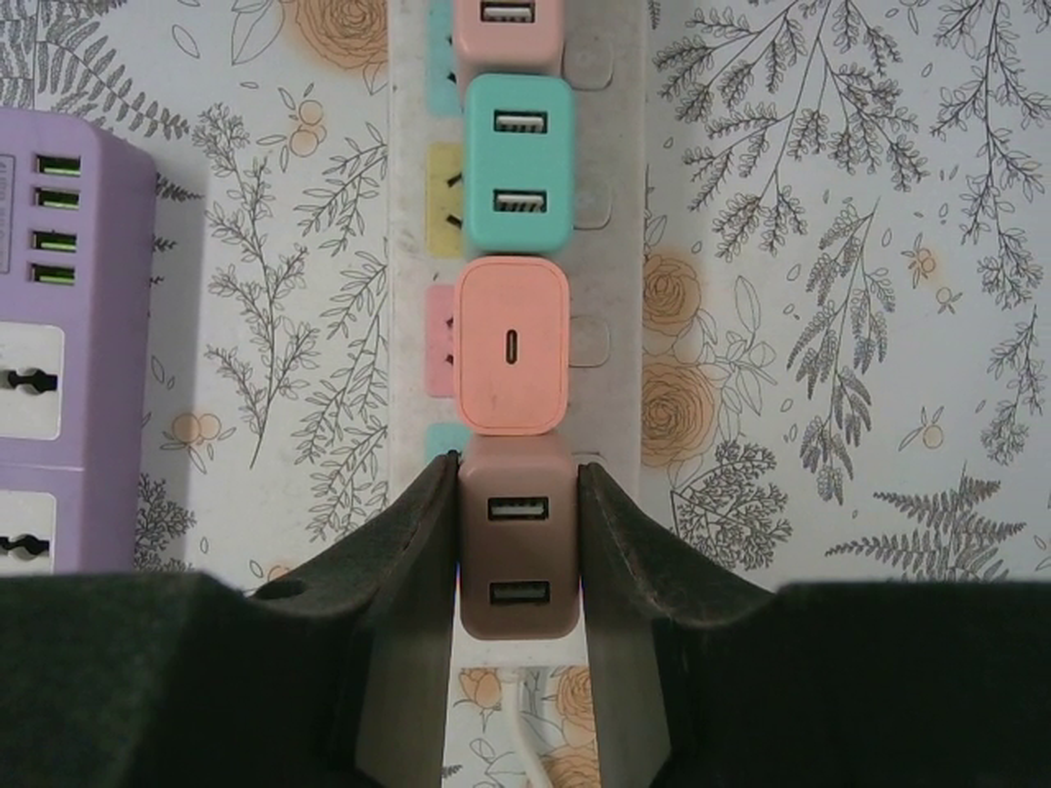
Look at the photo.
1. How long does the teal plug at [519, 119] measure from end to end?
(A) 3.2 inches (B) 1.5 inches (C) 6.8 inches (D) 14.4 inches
B
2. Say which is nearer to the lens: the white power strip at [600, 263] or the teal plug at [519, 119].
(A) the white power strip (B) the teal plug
B
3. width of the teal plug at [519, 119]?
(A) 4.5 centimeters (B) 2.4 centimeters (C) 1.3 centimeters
B
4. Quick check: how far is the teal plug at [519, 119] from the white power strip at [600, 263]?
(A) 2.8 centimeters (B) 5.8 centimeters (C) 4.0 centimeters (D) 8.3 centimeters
B
